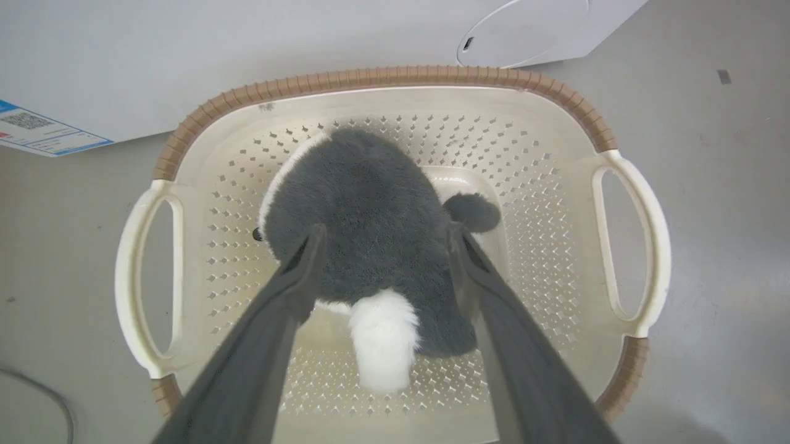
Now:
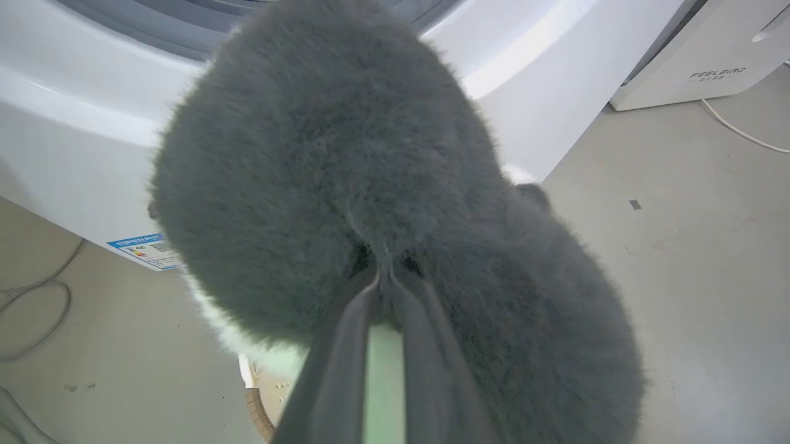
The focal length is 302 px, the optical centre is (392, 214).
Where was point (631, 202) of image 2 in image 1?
[719, 73]
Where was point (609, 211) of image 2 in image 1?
[688, 84]
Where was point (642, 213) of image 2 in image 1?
[729, 89]
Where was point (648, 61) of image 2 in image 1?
out of view
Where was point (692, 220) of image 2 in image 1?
[788, 107]
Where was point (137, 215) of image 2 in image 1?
out of view
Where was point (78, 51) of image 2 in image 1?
out of view
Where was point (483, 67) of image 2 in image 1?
out of view
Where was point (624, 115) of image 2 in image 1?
out of view
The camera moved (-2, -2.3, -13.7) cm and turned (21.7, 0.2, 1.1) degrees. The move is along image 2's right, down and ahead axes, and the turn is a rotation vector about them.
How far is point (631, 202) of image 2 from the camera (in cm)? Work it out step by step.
Same point in image 1: (719, 73)
Lens distortion: too large to triangulate
Estimated depth ≈ 54.9 cm
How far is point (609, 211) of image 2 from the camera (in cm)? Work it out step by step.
Same point in image 1: (688, 84)
Lens distortion: too large to triangulate
Estimated depth ≈ 53.8 cm
